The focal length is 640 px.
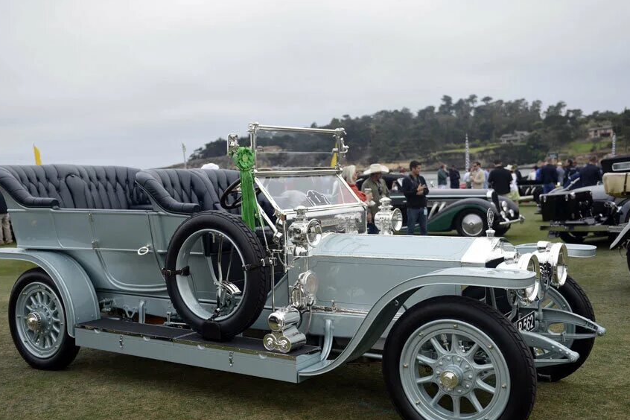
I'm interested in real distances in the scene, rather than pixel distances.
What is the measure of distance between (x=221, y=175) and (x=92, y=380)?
2.36 metres

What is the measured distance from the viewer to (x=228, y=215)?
433 centimetres

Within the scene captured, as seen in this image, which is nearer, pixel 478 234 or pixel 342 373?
pixel 342 373

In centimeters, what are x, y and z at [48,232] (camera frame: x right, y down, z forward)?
(-229, 20, 552)

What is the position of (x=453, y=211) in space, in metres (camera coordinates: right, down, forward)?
(2.98, 0.04, 13.83)

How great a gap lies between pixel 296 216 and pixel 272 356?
0.97m

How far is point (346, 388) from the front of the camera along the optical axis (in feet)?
15.3

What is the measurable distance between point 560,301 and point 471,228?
9.20m

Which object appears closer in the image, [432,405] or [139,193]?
[432,405]

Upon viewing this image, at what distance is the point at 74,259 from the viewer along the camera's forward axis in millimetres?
5496

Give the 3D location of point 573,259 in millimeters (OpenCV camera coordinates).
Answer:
(4263, 818, 10641)

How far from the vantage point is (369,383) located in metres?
4.76

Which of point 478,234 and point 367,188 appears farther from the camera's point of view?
point 478,234

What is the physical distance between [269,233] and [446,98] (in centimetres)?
2666

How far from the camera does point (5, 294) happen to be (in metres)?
9.11

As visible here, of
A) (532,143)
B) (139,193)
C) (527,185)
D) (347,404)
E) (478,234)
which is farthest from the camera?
(532,143)

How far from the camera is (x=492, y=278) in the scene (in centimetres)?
344

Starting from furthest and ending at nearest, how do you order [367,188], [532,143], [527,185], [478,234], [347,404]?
1. [532,143]
2. [527,185]
3. [478,234]
4. [367,188]
5. [347,404]

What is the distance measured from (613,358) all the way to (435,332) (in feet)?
7.83

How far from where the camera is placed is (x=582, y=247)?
15.3ft

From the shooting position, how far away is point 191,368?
5300mm

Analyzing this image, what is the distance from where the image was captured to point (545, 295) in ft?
15.2

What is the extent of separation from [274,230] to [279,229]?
41mm
